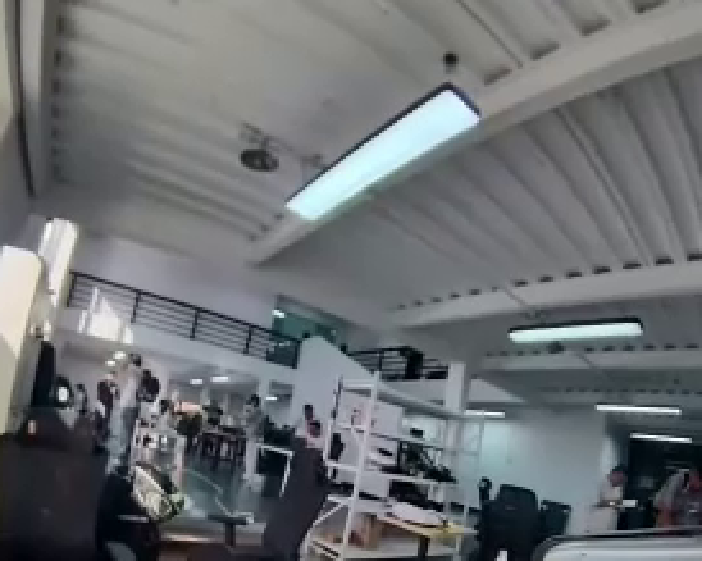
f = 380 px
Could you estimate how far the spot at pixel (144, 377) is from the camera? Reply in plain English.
4.48 metres, roughly.
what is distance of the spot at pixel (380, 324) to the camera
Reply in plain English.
Estimated at 4.17 metres.
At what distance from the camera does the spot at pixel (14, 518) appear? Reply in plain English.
Somewhere near 0.93 metres.
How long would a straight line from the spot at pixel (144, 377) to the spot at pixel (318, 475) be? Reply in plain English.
roughly 3.73 metres
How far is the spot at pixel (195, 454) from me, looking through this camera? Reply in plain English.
I'd say 4.38 metres.
